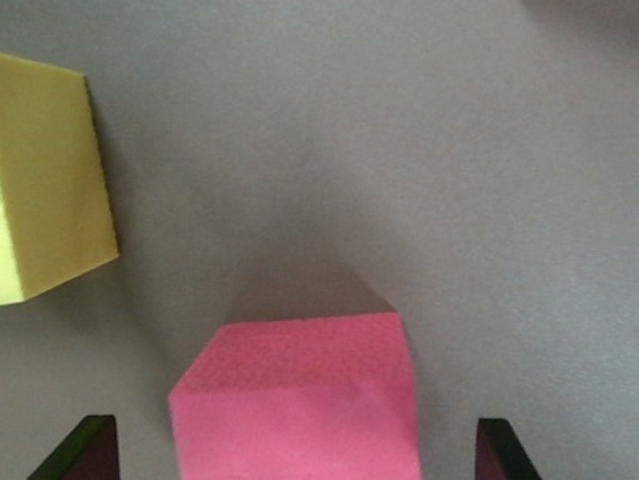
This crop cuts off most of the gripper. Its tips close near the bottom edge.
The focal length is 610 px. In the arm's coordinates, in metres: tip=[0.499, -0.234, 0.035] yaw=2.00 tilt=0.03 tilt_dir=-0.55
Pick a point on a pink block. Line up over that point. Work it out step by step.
Pink block: pixel (293, 409)
Where the gripper would land: (297, 457)
Offset right in the picture ≈ 0.002 m
Offset up in the picture ≈ 0.020 m
Picture right, in the arm's axes = (cos(yaw), sin(yaw)) = (cos(2.00), sin(2.00)) = (-0.416, 0.909)
Picture up, in the arm's axes = (-sin(yaw), cos(yaw)) = (-0.909, -0.416)
Move = offset right × picture right + offset up × picture up = 0.002 × (-0.416, 0.909) + 0.020 × (-0.909, -0.416) = (-0.019, -0.007) m
Goal = tip + move = (0.499, -0.234) + (-0.019, -0.007) = (0.480, -0.241) m
Length of the move = √((-0.019)² + (-0.007)²) = 0.02025 m
Already lined up (within 0.02 m)? 0.02025 ≥ 0.02, so no
